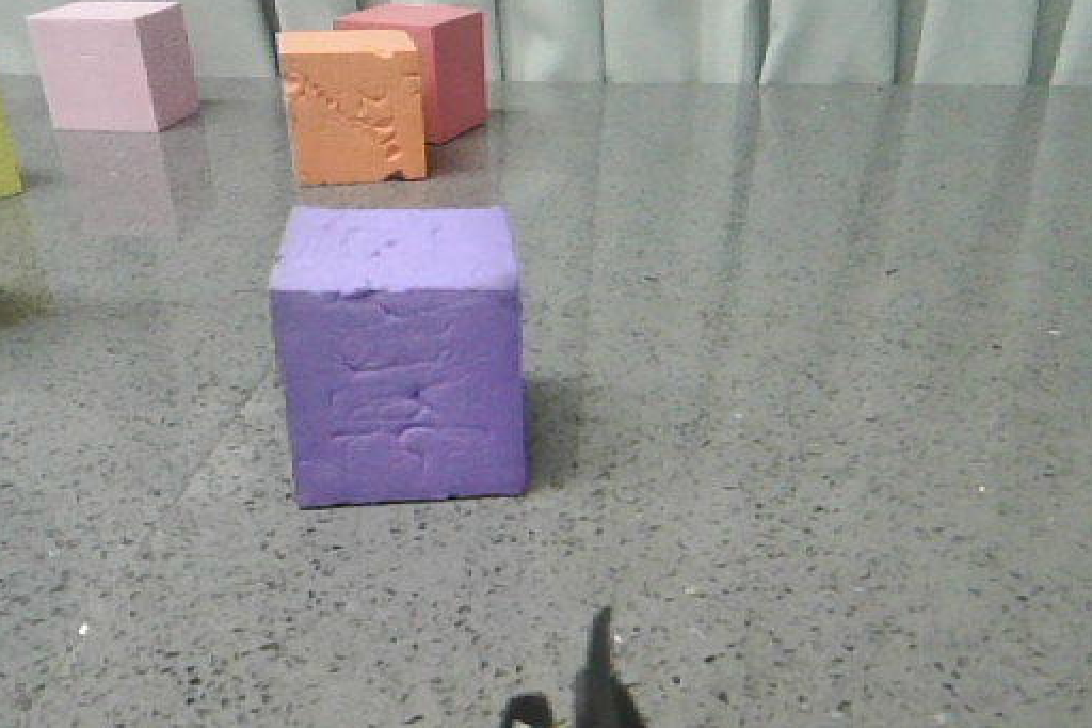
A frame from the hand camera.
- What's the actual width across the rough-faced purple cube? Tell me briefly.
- My estimate is 2.3 inches.
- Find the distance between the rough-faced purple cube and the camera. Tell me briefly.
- About 9.8 inches from the camera.
